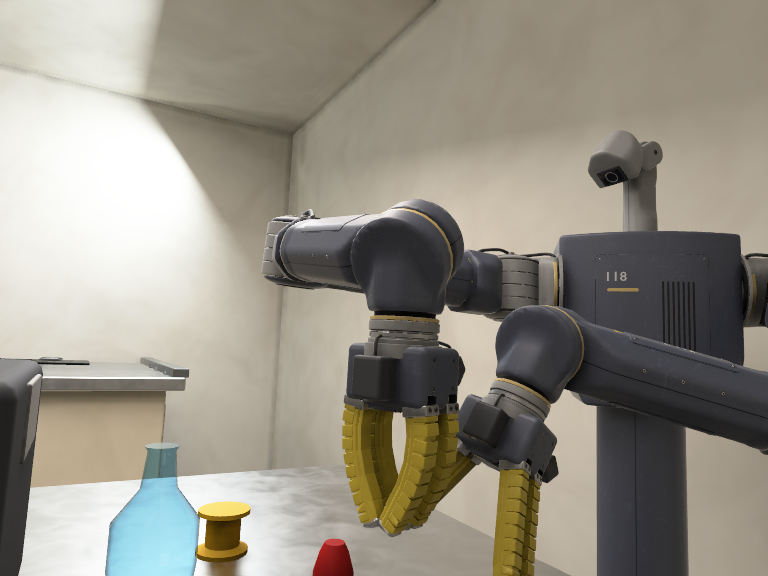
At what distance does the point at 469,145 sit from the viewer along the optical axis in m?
2.284

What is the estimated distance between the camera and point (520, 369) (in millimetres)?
546

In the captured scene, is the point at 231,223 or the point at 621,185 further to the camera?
the point at 231,223

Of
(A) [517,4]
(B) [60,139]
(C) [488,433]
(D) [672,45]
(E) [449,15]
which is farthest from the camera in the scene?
(B) [60,139]

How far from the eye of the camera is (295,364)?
12.633 feet

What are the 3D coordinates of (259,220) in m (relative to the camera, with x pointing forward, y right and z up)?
(4.190, -0.972, 0.527)

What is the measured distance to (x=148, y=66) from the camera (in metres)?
3.381

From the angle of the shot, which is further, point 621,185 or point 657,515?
point 621,185

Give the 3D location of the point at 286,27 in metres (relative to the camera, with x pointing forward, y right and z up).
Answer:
(2.902, -0.527, 1.409)

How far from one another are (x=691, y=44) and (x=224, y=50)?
2566 millimetres

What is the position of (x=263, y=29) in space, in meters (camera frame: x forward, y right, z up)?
(2.929, -0.658, 1.411)

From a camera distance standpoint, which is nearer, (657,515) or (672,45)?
(657,515)

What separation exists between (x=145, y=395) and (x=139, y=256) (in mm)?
1640

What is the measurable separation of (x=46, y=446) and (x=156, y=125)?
2478 millimetres

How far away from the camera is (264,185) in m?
4.231

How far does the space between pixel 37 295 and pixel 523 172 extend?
3128 millimetres

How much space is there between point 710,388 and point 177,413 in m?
3.800

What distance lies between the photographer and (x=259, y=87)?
359.5 centimetres

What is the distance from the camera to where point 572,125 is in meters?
1.795

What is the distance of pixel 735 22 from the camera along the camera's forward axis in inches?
53.44

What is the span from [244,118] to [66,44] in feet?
4.082

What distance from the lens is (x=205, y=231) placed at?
3.980m

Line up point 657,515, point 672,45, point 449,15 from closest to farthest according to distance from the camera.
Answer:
1. point 657,515
2. point 672,45
3. point 449,15
